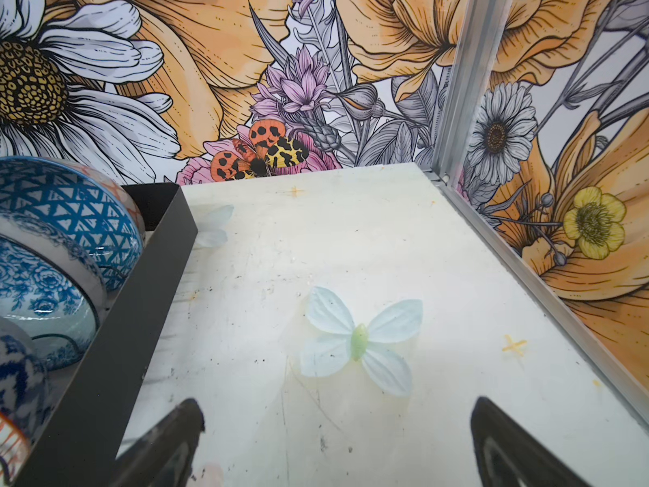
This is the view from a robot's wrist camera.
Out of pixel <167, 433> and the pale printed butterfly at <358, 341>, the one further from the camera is the pale printed butterfly at <358, 341>.
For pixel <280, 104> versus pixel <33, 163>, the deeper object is pixel <280, 104>.
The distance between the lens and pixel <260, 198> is thirty-eight centimetres.
